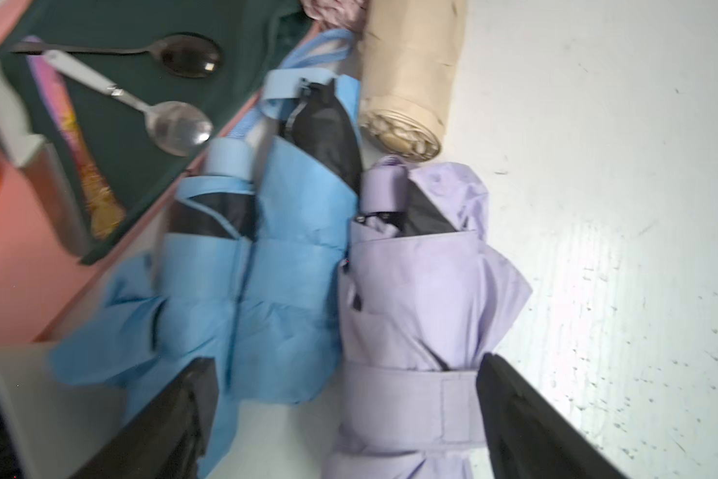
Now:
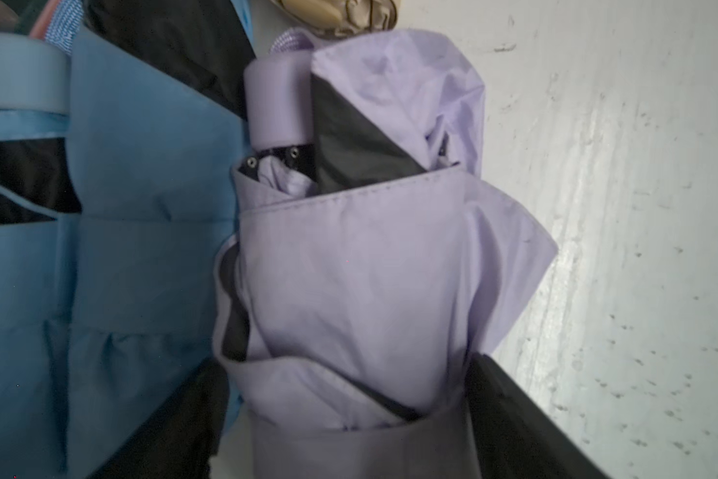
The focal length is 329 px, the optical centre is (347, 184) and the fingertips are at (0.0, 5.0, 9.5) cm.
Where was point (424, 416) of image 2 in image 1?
[453, 370]
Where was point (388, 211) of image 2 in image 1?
[438, 249]
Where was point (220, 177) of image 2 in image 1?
[342, 224]
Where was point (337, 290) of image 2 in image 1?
[410, 288]
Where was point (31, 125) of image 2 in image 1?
[238, 186]
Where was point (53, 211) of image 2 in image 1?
[239, 234]
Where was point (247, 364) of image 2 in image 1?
[364, 315]
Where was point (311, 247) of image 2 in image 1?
[397, 263]
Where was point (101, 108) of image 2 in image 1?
[293, 182]
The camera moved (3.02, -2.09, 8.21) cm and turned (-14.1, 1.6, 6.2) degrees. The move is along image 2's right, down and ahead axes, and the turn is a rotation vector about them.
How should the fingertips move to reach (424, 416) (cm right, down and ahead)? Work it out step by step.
Match in image 1: (453, 370)
Lens distortion: small
Without the rotation = (453, 370) rotated by (14.1, -1.6, -6.2) degrees = (447, 263)
Shift in y = 263 - 416 = -153 px
Pixels from centre = 263 - 184 = 79 px
Depth = (focal length * move down - pixels from centre * move ahead) / shift = (329 * (-2.09) - 79 * 8.21) / (-153) = (-687.61 - 648.59) / (-153) = -1336.2 / (-153) = 8.7 cm
Right of the camera ≈ 2.1 cm
Down from the camera ≈ 5.8 cm
From the fingertips = (right, down, depth) - fingertips = (2.1, 5.8, 8.7) - (0.0, 5.0, 9.5) = (2.1, 0.8, -0.8) cm
Between the fingers? maybe
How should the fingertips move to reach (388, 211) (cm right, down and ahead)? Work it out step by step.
Match in image 1: (438, 249)
Lens distortion: small, but non-square pixels can throw off triangulation
Depth by eye ≈ 7.6 cm
Right of the camera = (x - centre x) * depth / focal length = (388 - 347) * 7.6 / 329 = 0.9 cm
Down from the camera = (y - centre y) * depth / focal length = (211 - 184) * 7.6 / 329 = 0.6 cm
From the fingertips = (right, down, depth) - fingertips = (0.9, 0.6, 7.6) - (0.0, 5.0, 9.5) = (0.9, -4.4, -1.9) cm
Between the fingers? no
